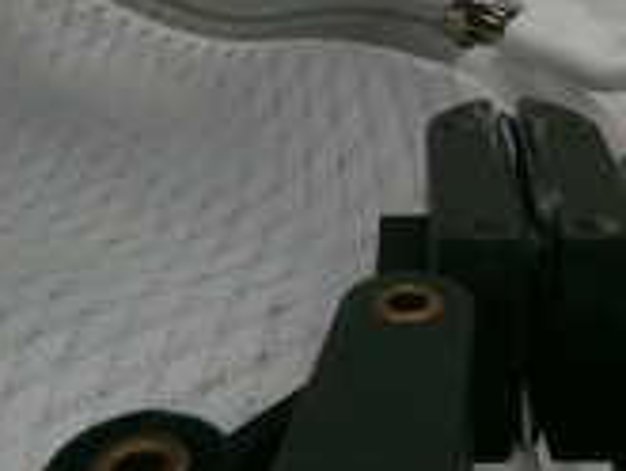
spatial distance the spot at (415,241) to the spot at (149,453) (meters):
0.04
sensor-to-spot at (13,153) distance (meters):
0.18
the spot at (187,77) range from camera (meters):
0.18
